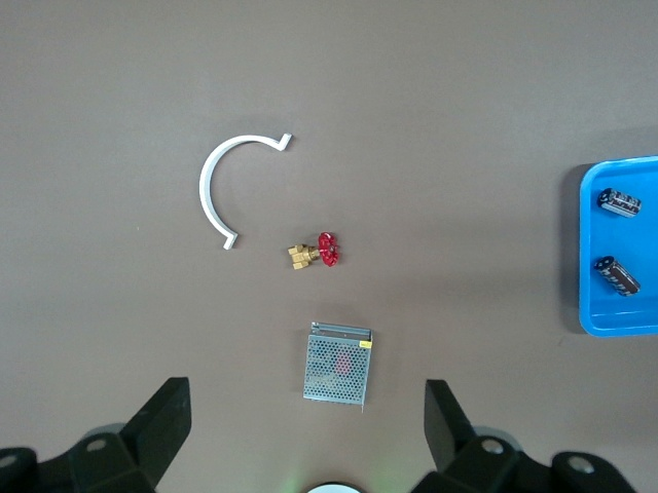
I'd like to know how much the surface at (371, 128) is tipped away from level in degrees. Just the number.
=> 0
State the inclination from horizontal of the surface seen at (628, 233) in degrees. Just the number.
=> 0
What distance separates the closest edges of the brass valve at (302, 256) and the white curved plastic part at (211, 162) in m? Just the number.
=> 0.08
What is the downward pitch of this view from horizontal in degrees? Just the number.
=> 80
